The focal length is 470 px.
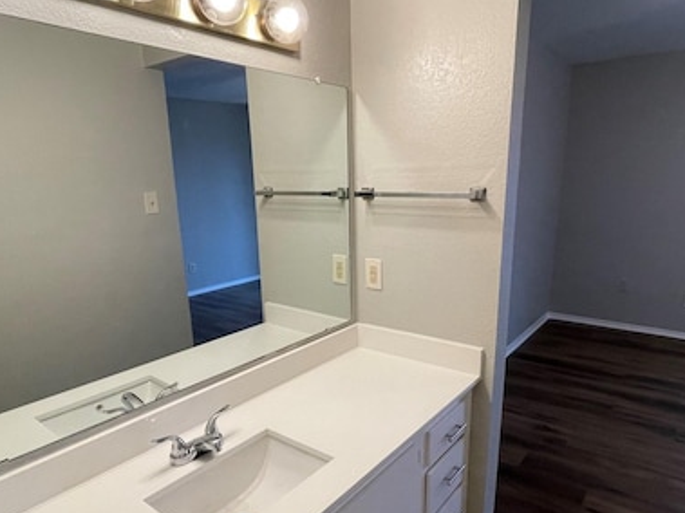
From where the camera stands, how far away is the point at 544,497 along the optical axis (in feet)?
6.83

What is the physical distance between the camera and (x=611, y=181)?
14.0 ft

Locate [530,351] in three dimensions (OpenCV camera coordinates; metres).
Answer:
(1.61, 0.83, 3.89)

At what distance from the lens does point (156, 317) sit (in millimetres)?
1382

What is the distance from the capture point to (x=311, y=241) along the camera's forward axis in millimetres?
1862

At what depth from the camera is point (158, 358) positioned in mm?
1360

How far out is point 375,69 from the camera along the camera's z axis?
5.73ft

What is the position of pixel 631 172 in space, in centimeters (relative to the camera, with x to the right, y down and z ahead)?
(255, -71, 415)

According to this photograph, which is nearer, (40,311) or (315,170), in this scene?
(40,311)

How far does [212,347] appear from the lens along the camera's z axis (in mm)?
1496

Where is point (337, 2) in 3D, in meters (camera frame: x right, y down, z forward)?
(-0.02, -0.87, 1.73)

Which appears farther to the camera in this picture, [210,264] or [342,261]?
[342,261]

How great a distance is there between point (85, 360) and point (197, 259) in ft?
1.46

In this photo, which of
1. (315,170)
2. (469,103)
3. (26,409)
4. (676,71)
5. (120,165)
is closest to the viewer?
(26,409)

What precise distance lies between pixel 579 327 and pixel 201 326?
13.4ft

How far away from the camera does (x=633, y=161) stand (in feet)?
13.6

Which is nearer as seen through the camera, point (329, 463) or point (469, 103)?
point (329, 463)

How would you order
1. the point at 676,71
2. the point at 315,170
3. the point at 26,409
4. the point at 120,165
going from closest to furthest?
the point at 26,409 < the point at 120,165 < the point at 315,170 < the point at 676,71

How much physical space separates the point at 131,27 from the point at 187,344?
856 millimetres

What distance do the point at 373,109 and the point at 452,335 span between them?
88 cm

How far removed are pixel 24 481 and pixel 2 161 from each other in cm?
71

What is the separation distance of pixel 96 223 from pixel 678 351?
4367mm

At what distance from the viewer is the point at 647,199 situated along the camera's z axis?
13.4ft
